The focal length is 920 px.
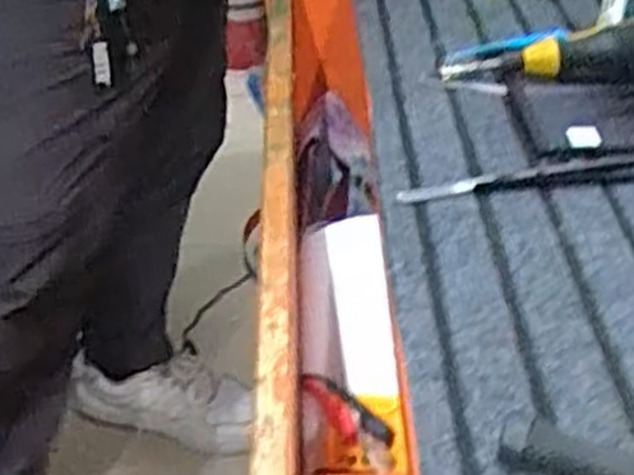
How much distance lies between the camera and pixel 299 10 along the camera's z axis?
84.3cm

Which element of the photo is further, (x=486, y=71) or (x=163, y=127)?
(x=163, y=127)

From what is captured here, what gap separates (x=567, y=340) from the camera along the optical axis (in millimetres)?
419

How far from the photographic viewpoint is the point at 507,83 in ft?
2.019

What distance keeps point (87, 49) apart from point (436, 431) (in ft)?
1.906

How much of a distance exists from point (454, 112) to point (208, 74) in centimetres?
52.0

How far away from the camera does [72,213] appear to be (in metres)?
0.873

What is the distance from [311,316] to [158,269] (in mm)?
593

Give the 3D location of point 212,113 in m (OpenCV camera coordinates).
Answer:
(-0.129, -0.153, 1.141)

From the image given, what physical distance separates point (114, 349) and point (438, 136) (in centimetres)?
80.8

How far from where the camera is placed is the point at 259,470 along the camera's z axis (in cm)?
36.8

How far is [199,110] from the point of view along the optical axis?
43.44 inches

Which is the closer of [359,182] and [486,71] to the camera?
[486,71]

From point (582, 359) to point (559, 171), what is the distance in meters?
0.155

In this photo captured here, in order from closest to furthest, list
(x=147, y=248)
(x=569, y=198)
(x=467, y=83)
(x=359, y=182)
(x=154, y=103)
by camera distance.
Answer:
(x=569, y=198)
(x=467, y=83)
(x=359, y=182)
(x=154, y=103)
(x=147, y=248)

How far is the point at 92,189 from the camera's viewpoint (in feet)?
3.002

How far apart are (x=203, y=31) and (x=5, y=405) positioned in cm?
46.4

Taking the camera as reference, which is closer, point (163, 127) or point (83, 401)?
point (163, 127)

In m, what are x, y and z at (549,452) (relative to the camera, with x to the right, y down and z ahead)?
(0.090, 0.084, 0.360)

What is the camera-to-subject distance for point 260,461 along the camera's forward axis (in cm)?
37.1

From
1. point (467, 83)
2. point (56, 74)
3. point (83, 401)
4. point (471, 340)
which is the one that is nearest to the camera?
point (471, 340)

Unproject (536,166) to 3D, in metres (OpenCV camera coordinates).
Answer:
(0.128, -0.042, 0.534)

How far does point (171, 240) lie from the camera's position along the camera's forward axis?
47.84 inches
